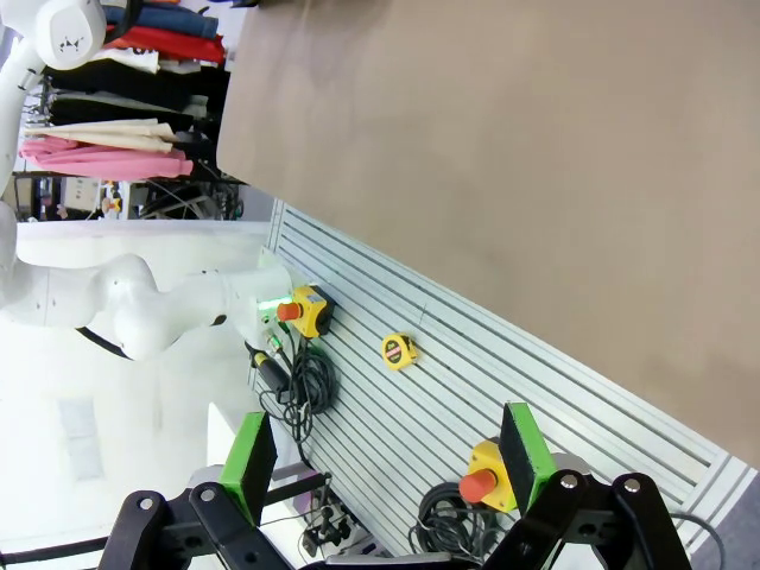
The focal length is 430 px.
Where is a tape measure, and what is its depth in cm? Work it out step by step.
Pixel: (399, 353)
Endpoints: (390, 335), (405, 366)
Span in pixels = √((405 − 390)² + (366 − 335)²) = 34 px
Real span ≈ 5.7 cm
Distance = focal length × real span / span in pixels = 430 × 5.7 / 34 = 72.1 cm
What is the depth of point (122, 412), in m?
1.888
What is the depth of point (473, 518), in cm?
59.7
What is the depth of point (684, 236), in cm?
28.3
